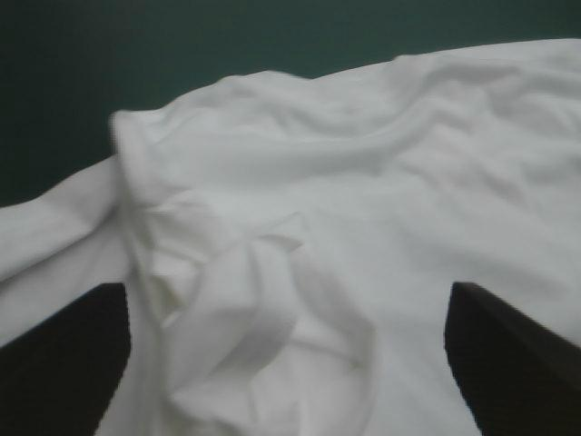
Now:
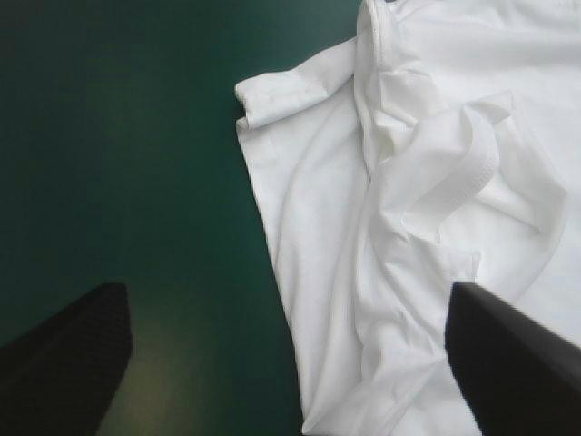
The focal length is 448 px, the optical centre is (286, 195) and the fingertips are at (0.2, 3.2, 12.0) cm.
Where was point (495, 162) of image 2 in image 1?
[294, 312]
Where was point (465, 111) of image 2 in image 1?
[253, 248]
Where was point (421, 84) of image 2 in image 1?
[198, 217]
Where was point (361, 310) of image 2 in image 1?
out of view
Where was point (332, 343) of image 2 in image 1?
out of view
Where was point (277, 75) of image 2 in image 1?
[14, 210]
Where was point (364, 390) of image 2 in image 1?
out of view
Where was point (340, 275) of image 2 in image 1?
out of view
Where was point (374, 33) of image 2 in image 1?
[130, 161]
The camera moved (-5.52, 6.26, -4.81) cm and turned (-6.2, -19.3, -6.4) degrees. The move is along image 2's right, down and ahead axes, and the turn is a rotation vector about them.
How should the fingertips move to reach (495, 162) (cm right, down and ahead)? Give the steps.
Match in image 1: (294, 312)
Lens distortion: small
With the camera's turn undone = (294, 312) rotated by (6.2, 19.3, 6.4) degrees = (438, 275)
Disparity in y = 275 − 162 = 113 px
Pixels from centre = 275 − 195 = 80 px
Depth = (focal length × move down − pixels from centre × move ahead) ÷ disparity = (448 × 6.26 − 80 × (-4.81)) ÷ 113 = (2804.48 − (-384.8)) ÷ 113 = 3189.28 ÷ 113 = 28.2 cm
Right of the camera ≈ 12.9 cm
Down from the camera ≈ -2.1 cm
Offset = (right, down, depth) − fingertips = (12.9, -2.1, 28.2) − (0.2, 3.2, 12.0) = (12.7, -5.3, 16.2) cm
Would closing now pinch that exact spot? no
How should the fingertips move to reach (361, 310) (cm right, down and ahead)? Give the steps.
Match in image 1: out of view, so can't triangulate
Estimated depth ≈ 28.0 cm
Right of the camera = (x − centre x) × depth ÷ focal length = (361 − 286) × 28.0 ÷ 448 = 4.7 cm
Down from the camera = (y − centre y) × depth ÷ focal length = (310 − 195) × 28.0 ÷ 448 = 7.2 cm
Offset = (right, down, depth) − fingertips = (4.7, 7.2, 28.0) − (0.2, 3.2, 12.0) = (4.5, 4.0, 16.0) cm
Would closing now pinch that exact spot? no
